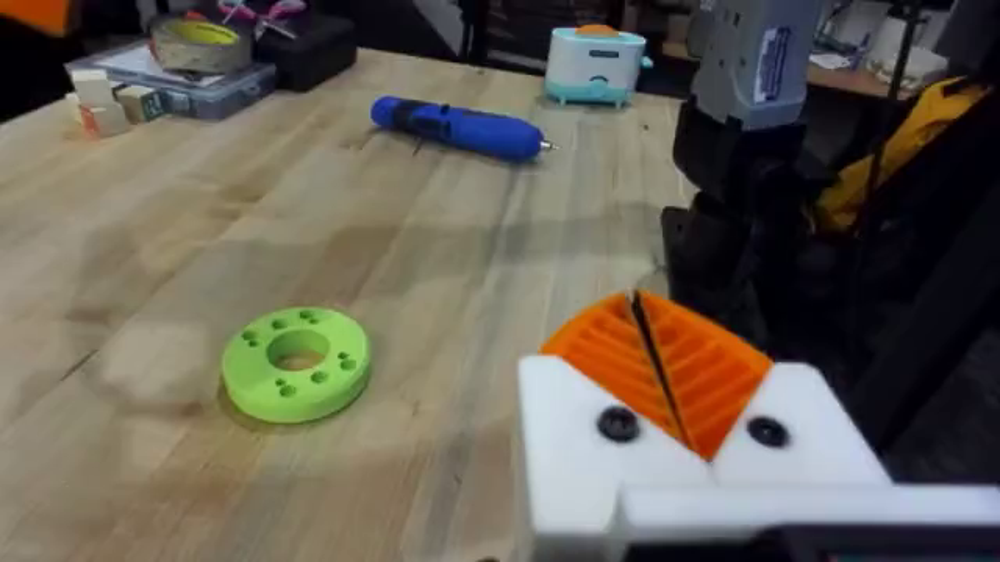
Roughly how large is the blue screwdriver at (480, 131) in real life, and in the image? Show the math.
True size ≈ 21.6 cm
Edge pixels: (374, 104), (551, 149)
Size in pixels = √((551 − 374)² + (149 − 104)²) = 183 px
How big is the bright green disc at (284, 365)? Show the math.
True size ≈ 8.5 cm
Edge pixels: (222, 365), (367, 365)
Size in pixels = 367 − 222 = 145 px
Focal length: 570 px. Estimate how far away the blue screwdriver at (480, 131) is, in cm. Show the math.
Depth = focal length × true size / size in pixels = 570 × 21.6 / 183 = 67.3 cm
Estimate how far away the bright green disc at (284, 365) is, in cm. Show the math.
Depth = focal length × true size / size in pixels = 570 × 8.5 / 145 = 33.4 cm
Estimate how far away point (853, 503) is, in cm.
8.7
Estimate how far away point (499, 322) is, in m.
0.427
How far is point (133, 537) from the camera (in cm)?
27.2
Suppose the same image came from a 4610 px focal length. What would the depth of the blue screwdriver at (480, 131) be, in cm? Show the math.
Depth = focal length × true size / size in pixels = 4610 × 21.6 / 183 = 544.1 cm
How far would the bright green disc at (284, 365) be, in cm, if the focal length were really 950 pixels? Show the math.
Depth = focal length × true size / size in pixels = 950 × 8.5 / 145 = 55.7 cm
